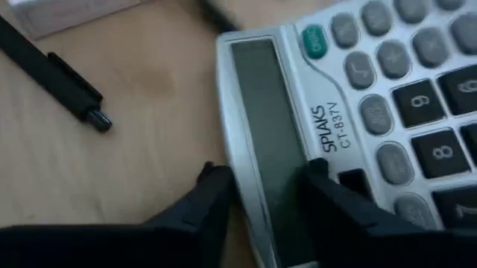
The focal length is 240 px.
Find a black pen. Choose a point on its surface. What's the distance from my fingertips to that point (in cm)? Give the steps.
Where the fingertips would meet: at (262, 176), depth ≈ 10.9 cm
Black pen: at (60, 82), depth ≈ 9.5 cm
Ahead = object depth - fingertip depth = 9.5 - 10.9 = -1.4 cm
Right of the fingertips ≈ -8.1 cm
Down from the fingertips ≈ -3.9 cm
Distance = √(ahead² + right² + down²) = √((-1.4)² + (-8.1)² + (-3.9)²) = 9.1 cm
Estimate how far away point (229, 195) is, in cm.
9.3
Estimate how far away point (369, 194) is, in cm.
8.8
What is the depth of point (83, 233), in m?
0.036
